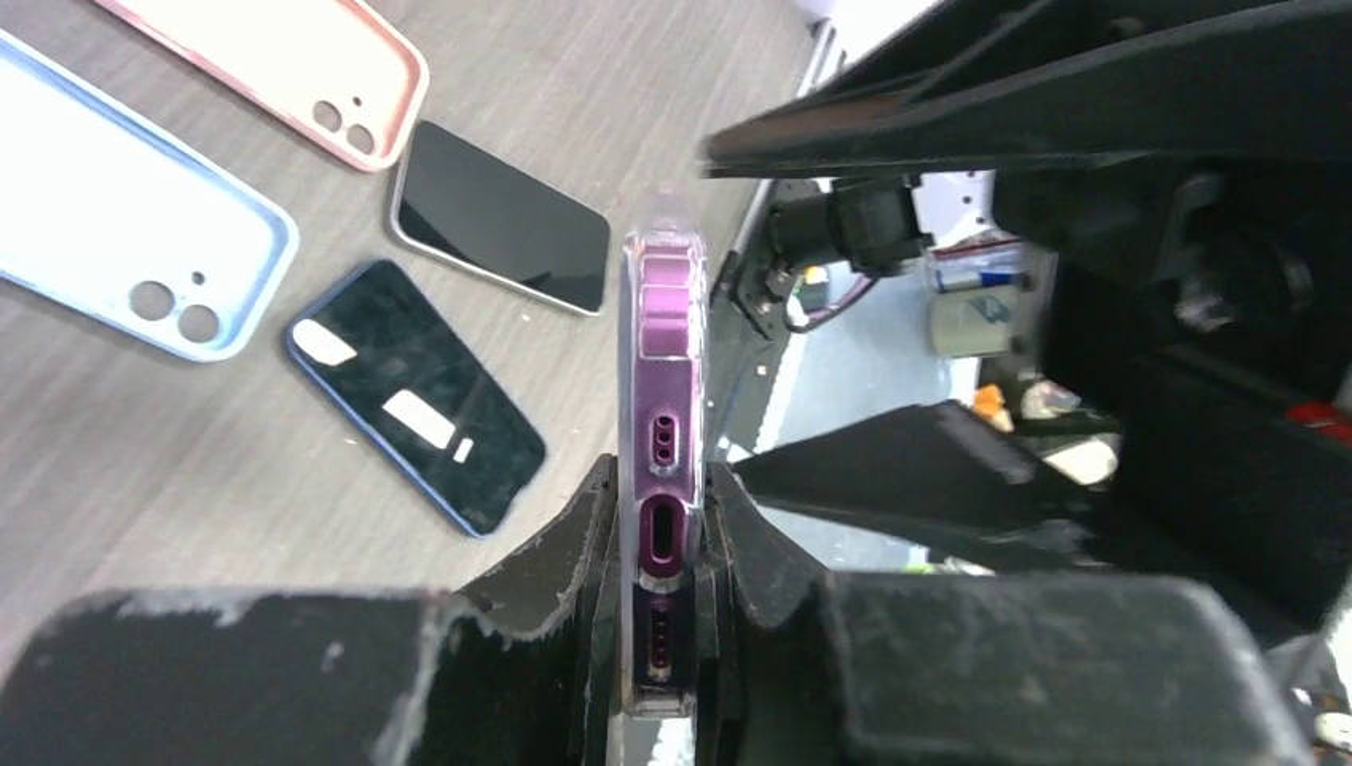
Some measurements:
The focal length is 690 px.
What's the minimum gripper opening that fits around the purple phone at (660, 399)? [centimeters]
1.1 cm.
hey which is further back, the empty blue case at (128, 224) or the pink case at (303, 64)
The pink case.
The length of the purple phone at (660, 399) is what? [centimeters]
6.6 cm.
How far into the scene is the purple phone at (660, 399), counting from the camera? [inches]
3.4 in.
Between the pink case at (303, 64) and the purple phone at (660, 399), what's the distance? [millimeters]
328 mm.
